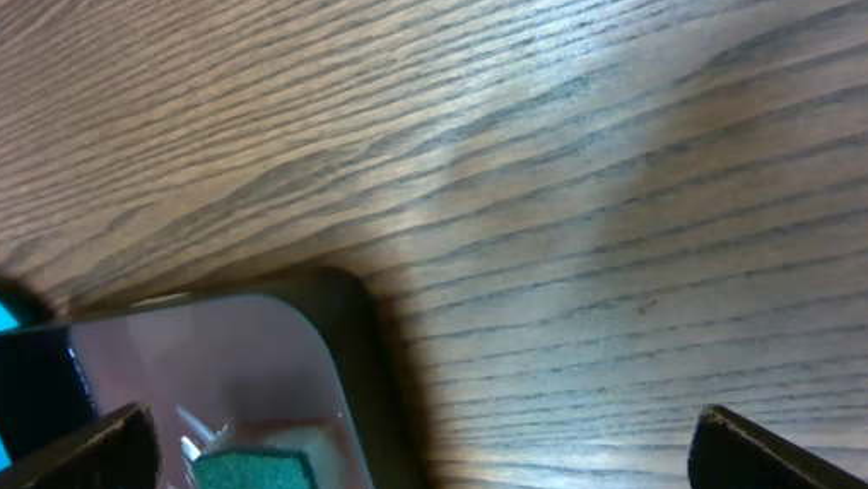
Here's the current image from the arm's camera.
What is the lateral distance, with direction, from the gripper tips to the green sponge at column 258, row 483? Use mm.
left: 62 mm
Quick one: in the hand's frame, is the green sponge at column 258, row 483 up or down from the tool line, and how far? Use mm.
down: 102 mm
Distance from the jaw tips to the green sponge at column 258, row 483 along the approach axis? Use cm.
7.7 cm
